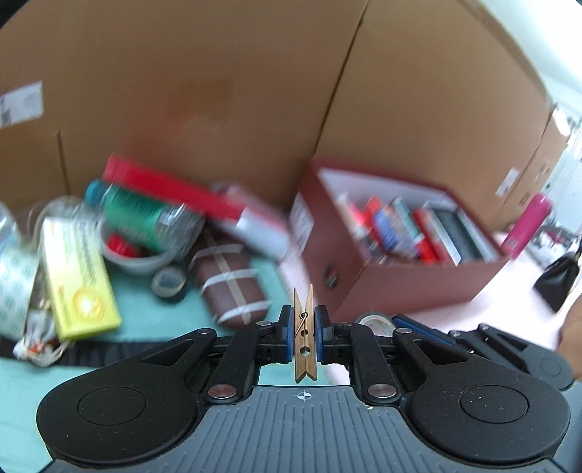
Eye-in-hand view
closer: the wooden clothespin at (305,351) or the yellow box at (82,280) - The wooden clothespin.
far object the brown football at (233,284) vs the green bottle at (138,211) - The brown football.
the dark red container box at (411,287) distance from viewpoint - 27 cm.
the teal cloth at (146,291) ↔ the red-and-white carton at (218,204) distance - 13 cm.
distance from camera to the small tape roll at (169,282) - 26 cm.
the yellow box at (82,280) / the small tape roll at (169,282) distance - 10 cm.
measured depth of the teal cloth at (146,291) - 26 cm.
